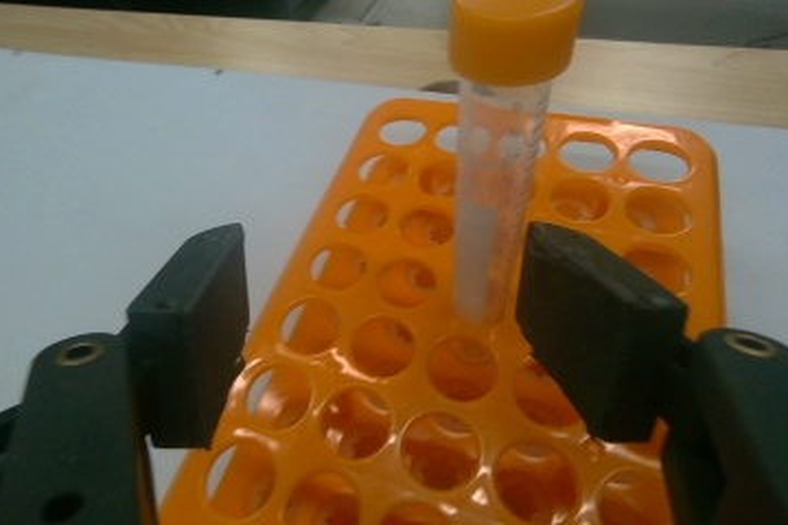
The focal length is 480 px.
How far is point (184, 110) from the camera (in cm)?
30.2
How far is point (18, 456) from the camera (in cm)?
5.1
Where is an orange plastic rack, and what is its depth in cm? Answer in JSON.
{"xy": [399, 421], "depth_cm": 12.2}
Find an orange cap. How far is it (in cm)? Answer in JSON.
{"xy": [513, 36], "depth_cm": 7.6}
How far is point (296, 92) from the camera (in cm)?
29.5
